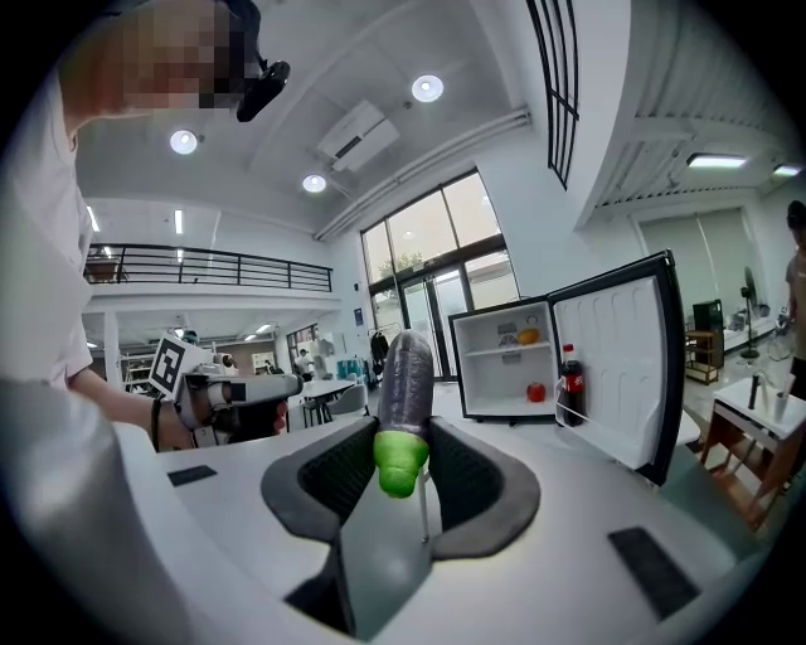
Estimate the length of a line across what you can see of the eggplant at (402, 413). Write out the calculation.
Real span: about 2.9 cm
Endpoints: (378, 412), (430, 416)
Apparent span = sqrt((430 - 378)^2 + (416 - 412)^2) = 52 px
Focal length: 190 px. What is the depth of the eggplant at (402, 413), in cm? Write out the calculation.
Distance = focal length * real span / apparent span = 190 * 2.9 / 52 = 10.6 cm
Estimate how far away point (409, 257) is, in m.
4.33
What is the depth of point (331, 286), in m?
5.28
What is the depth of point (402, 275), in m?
4.42
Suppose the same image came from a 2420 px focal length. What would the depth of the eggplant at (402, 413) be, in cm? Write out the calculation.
Distance = focal length * real span / apparent span = 2420 * 2.9 / 52 = 135.0 cm
